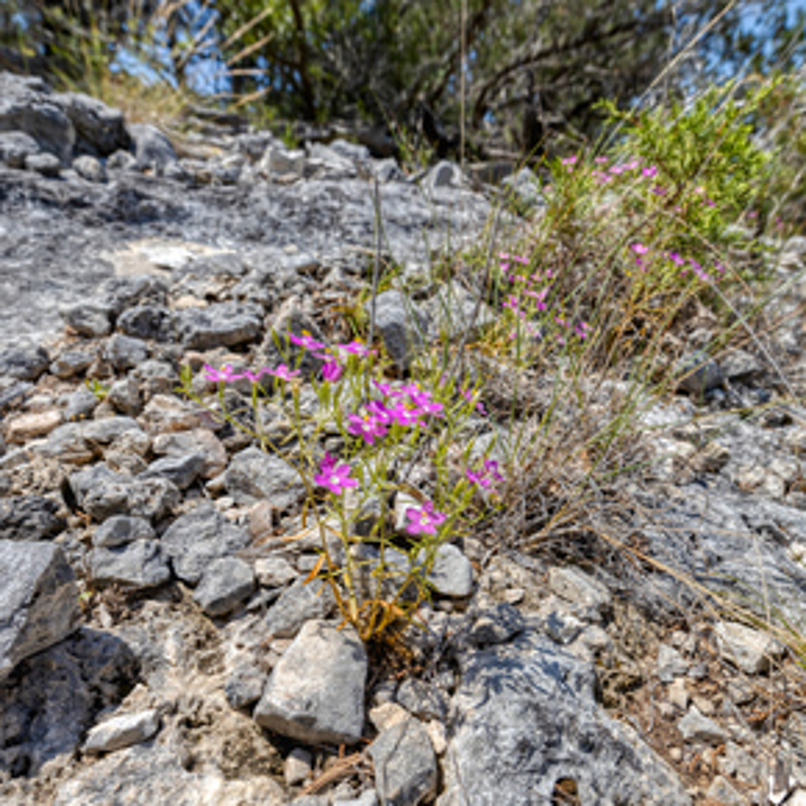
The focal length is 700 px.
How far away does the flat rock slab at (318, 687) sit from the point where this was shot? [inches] The camera is 16.2in from the flat rock slab at (318, 687).
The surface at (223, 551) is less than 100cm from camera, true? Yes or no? Yes
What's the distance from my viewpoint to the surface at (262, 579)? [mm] Close to 476mm.
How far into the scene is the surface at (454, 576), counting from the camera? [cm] I'd estimate 48.7cm.
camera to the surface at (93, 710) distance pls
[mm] Estimated at 405mm.
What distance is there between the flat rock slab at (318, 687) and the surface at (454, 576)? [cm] Approximately 12.3cm.
